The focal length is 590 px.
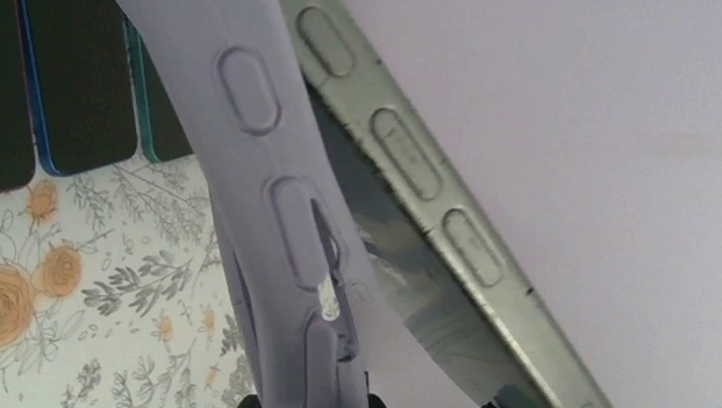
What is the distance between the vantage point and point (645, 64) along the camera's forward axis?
0.682 m

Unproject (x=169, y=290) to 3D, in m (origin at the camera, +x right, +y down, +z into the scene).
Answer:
(-0.131, 0.059, 0.388)

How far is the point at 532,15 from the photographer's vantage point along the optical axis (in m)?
0.701

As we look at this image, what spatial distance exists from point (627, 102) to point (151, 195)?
0.553m

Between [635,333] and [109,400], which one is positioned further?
[635,333]

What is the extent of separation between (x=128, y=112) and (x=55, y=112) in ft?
0.185

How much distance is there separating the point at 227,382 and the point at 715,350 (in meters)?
0.580

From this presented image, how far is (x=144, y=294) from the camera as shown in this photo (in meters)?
0.362

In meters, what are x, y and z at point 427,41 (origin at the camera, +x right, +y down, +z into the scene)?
(0.079, -0.199, 0.734)

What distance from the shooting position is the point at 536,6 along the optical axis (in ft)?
2.288

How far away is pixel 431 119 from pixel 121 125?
1.587 ft

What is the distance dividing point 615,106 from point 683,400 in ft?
1.197

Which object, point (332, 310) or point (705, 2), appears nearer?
point (332, 310)

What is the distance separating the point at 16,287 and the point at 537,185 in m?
0.606

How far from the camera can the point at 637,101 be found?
0.693 meters

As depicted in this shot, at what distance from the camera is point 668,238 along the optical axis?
2.337 feet

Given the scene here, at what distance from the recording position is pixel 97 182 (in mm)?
320

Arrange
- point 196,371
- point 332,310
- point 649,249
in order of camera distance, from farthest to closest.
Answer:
point 649,249 → point 196,371 → point 332,310

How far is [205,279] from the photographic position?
1.427ft

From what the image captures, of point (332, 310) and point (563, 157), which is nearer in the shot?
point (332, 310)

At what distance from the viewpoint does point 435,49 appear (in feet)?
2.408

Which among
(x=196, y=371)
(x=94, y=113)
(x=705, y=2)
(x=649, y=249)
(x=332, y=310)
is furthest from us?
(x=649, y=249)

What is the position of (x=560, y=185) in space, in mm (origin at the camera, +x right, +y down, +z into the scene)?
(237, -22, 731)
